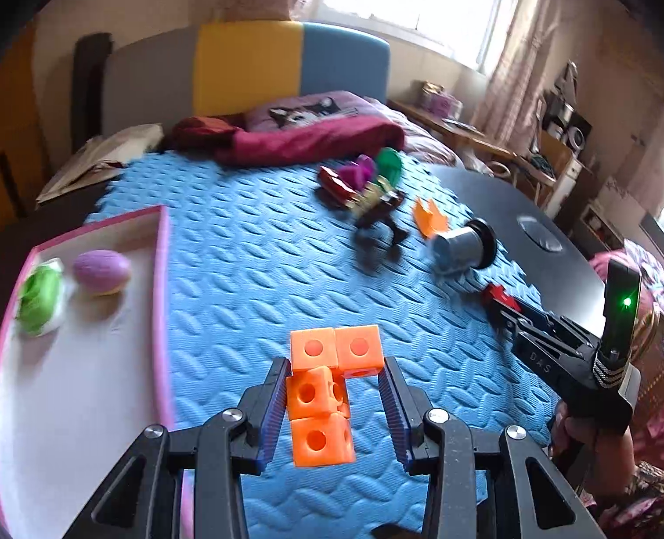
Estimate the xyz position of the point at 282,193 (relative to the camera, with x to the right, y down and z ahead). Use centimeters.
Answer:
(-6.1, -9.5, 32.1)

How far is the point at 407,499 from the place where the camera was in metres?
0.114

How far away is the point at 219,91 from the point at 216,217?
0.775 metres

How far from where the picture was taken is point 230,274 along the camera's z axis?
21.7cm

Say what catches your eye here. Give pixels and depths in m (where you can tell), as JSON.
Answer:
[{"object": "purple egg", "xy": [102, 271], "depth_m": 0.162}, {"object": "green-and-white toy", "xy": [39, 300]}, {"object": "pink-rimmed white tray", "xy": [162, 293], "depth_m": 0.157}, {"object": "blue foam mat", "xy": [248, 258], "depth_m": 0.233}]

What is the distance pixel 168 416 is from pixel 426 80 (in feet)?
5.655

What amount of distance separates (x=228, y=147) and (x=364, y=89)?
31.76 inches

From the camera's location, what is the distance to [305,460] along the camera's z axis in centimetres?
8.3

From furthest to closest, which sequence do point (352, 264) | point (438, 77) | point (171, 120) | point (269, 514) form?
point (438, 77) → point (171, 120) → point (352, 264) → point (269, 514)

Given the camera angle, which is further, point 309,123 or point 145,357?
point 309,123

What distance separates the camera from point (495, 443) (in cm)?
5.9

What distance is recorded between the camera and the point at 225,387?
0.495ft

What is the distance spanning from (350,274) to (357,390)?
106 millimetres

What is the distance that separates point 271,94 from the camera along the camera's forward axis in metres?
0.798

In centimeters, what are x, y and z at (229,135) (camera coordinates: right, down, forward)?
(-16.1, -21.5, 36.8)

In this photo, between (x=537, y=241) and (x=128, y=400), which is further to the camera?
(x=537, y=241)

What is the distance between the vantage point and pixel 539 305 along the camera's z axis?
269mm

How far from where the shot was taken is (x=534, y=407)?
0.549ft
